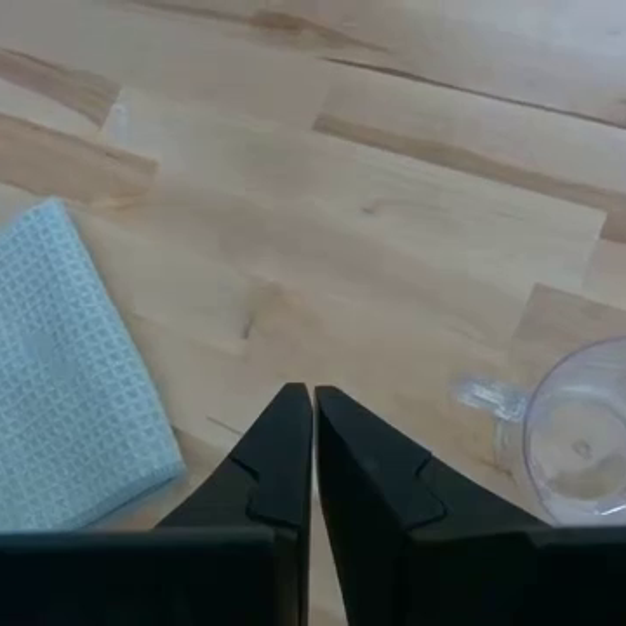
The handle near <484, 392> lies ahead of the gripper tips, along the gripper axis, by 13.6 cm.
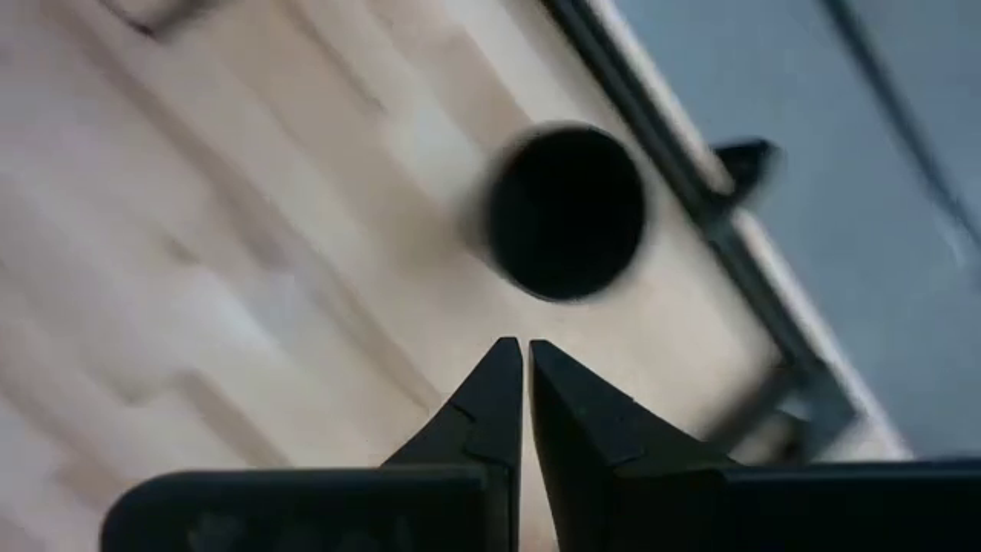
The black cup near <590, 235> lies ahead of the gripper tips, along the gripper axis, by 14.1 cm.
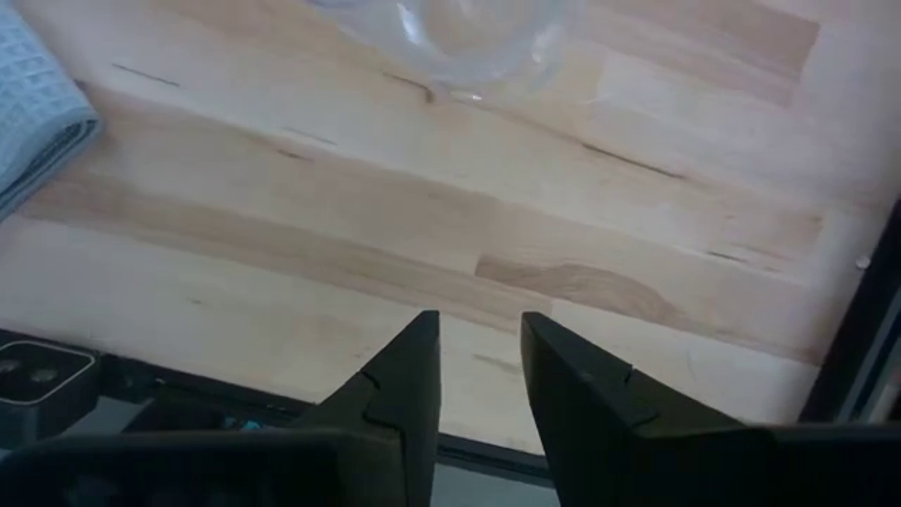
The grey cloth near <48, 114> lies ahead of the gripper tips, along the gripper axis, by 11.8 cm.
